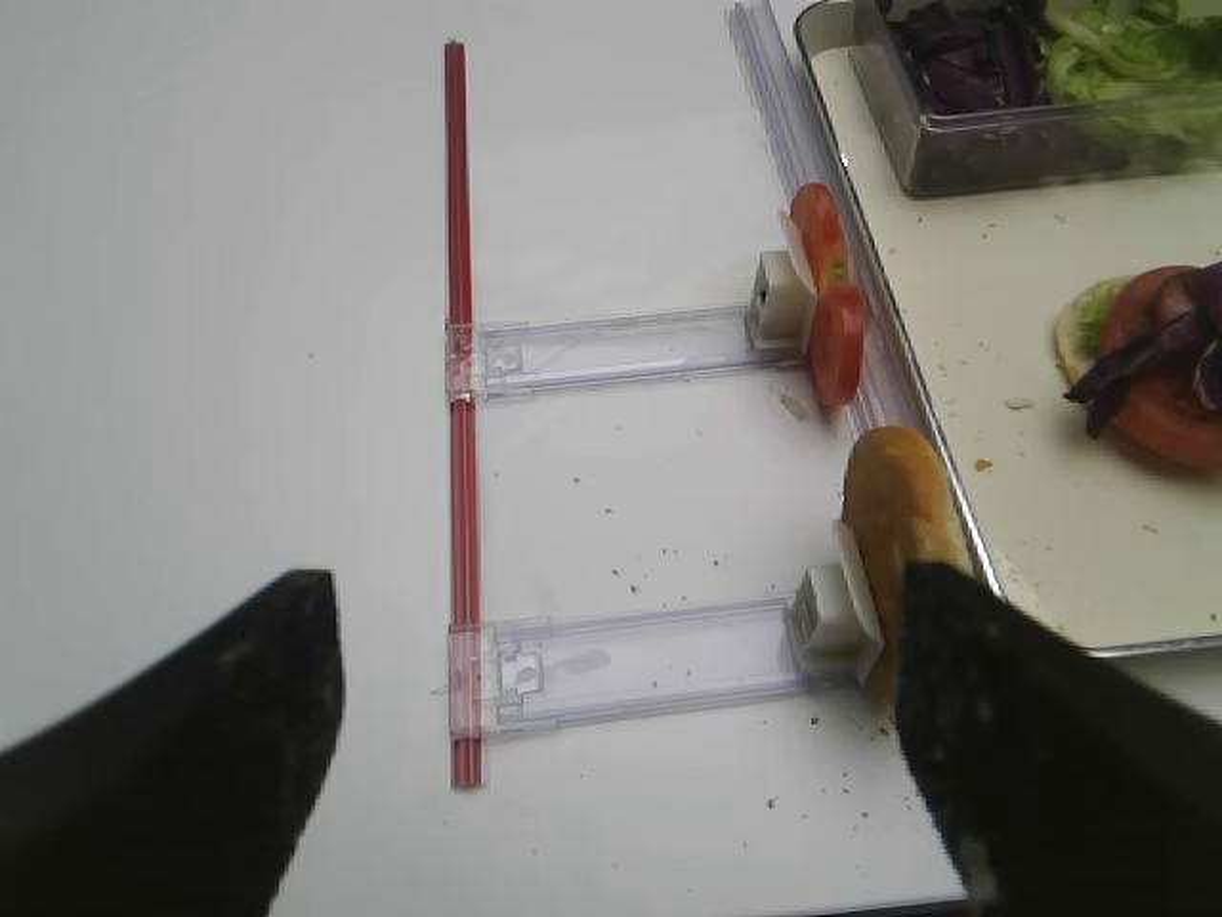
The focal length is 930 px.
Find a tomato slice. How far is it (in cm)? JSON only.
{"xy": [837, 333], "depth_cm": 34.8}
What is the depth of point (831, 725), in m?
0.319
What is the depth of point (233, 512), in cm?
36.8
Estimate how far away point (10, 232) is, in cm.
45.6
